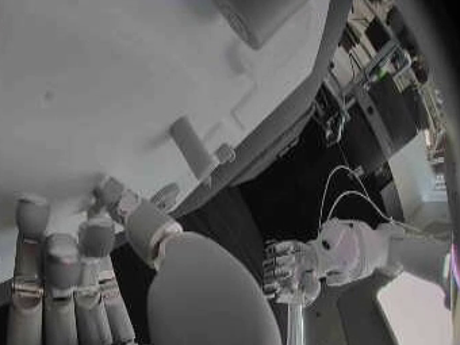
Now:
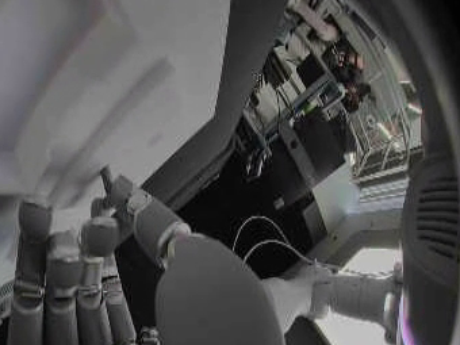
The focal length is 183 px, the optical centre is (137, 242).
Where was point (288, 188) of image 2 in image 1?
[367, 158]
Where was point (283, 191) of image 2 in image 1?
[362, 161]
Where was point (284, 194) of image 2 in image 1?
[363, 163]
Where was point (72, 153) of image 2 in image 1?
[257, 80]
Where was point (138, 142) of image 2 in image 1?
[276, 85]
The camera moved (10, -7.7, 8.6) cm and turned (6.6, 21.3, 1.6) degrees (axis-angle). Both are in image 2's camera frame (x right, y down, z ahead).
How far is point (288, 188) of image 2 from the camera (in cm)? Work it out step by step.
In image 1: (367, 158)
Lens distortion: too large to triangulate
Depth by eye ≈ 94.9 cm
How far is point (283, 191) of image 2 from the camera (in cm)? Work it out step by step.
In image 1: (362, 161)
Lens distortion: too large to triangulate
Depth by eye ≈ 98.5 cm
